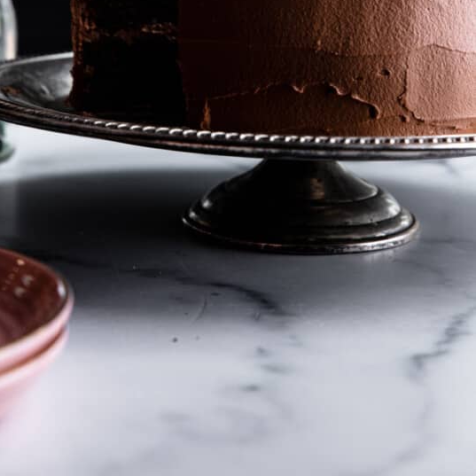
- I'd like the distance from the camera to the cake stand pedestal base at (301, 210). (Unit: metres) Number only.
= 0.861
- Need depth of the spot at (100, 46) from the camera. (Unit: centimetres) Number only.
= 98.9
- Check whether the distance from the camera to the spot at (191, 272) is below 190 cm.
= Yes
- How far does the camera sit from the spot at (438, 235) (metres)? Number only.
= 0.878
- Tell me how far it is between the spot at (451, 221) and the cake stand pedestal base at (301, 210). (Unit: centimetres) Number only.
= 8.5
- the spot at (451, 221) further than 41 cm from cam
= Yes
